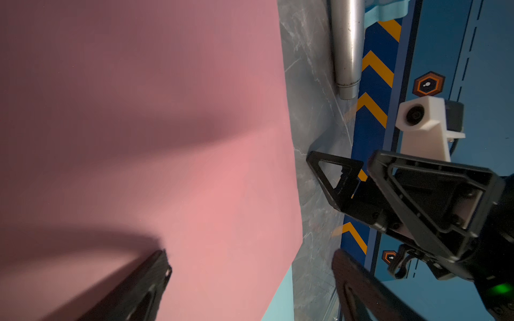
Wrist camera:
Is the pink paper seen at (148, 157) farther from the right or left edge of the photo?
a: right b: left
a
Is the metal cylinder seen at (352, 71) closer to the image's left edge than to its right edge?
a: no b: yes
a
